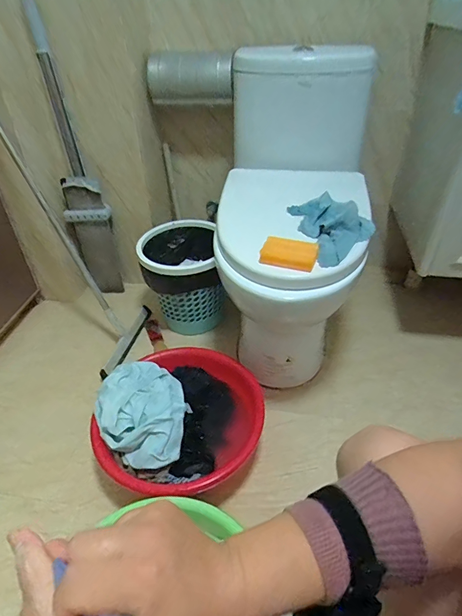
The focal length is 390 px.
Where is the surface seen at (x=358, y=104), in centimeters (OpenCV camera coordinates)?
(30.9, -49.2, 93.8)

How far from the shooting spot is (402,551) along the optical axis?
27.9 cm

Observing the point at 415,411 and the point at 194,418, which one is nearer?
the point at 194,418

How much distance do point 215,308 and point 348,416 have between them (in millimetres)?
448

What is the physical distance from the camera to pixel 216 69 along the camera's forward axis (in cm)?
99.4

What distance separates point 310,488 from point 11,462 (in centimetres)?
67.3

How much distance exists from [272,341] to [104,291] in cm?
66.9

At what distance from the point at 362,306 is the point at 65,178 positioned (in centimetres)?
93.6

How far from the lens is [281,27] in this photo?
3.294 ft

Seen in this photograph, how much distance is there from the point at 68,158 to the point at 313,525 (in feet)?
3.698

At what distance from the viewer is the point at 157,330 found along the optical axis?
118.7 centimetres

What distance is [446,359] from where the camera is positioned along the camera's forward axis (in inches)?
41.27

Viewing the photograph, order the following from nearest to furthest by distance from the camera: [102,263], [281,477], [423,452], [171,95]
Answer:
[423,452] → [281,477] → [171,95] → [102,263]

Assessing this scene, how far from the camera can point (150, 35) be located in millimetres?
1087

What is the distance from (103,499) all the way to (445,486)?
0.727 meters

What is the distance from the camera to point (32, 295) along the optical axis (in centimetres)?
126.8

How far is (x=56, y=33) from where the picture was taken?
0.929 metres

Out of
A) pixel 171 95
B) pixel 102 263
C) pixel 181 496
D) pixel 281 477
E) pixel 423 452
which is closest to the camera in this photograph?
pixel 423 452

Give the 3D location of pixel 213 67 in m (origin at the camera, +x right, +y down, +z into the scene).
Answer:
(-0.045, -0.617, 0.996)

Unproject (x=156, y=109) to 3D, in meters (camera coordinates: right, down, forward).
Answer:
(-0.217, -0.581, 1.133)

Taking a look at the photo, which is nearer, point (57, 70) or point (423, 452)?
point (423, 452)

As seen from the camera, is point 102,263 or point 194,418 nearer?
point 194,418

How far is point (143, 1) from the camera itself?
1.018 m
